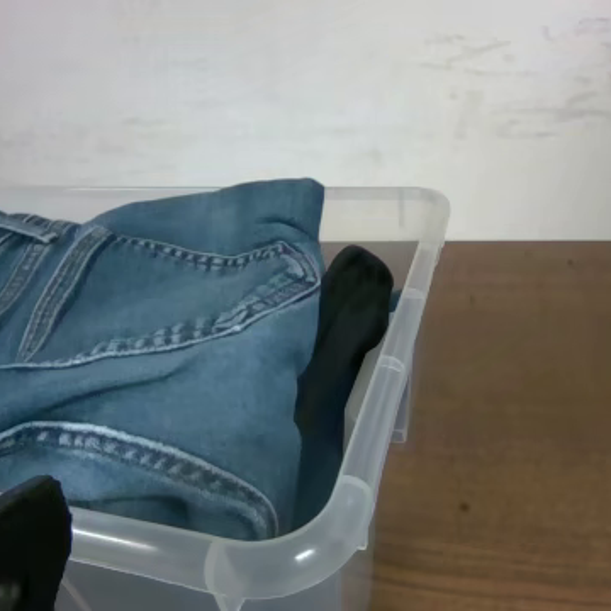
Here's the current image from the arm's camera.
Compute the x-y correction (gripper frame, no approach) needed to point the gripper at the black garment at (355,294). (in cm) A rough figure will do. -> right by 1 and down by 4
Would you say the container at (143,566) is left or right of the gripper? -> left
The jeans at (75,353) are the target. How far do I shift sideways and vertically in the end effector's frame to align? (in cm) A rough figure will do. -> left by 11 and down by 5
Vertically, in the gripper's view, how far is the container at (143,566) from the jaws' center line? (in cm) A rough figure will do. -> down by 4
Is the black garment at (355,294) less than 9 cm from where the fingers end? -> No
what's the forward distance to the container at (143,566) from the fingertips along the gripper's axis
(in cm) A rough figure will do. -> 2
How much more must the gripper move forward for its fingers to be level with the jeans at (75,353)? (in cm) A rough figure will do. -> 13
